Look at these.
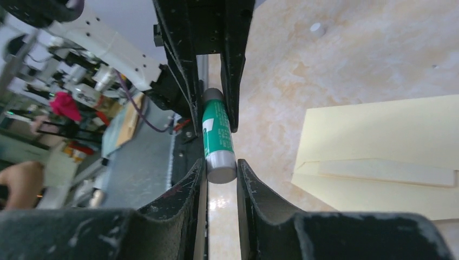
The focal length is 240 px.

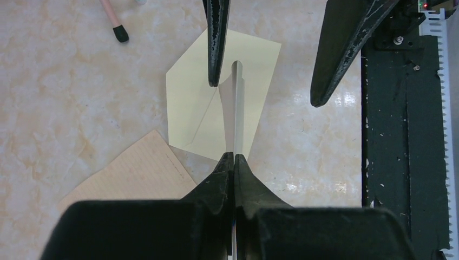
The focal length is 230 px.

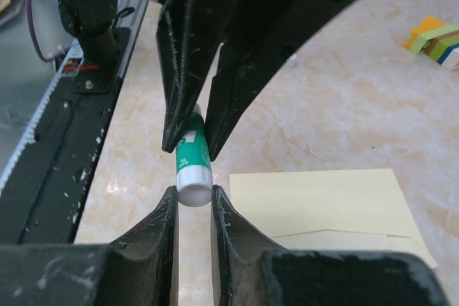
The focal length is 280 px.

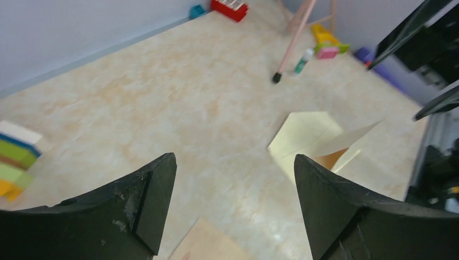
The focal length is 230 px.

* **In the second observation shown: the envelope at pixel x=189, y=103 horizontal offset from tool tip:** 72 mm to the left
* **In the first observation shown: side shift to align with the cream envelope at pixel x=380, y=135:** 197 mm to the right
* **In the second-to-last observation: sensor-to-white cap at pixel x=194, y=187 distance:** 135 mm
